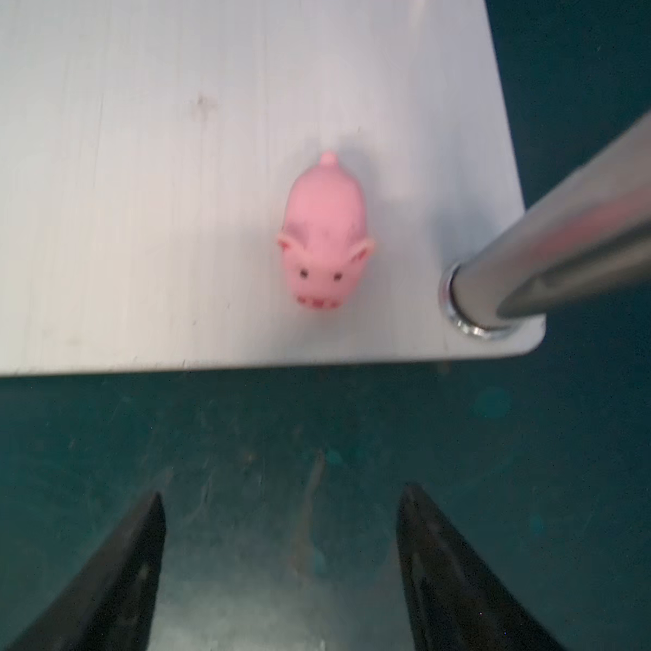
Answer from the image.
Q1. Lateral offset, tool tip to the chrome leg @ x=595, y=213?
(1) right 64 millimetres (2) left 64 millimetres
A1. (1) right 64 millimetres

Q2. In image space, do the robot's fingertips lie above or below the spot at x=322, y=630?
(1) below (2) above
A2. (2) above

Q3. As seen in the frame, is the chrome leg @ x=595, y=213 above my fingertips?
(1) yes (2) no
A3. (1) yes

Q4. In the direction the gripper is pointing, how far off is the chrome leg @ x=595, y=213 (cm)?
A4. 0.9 centimetres

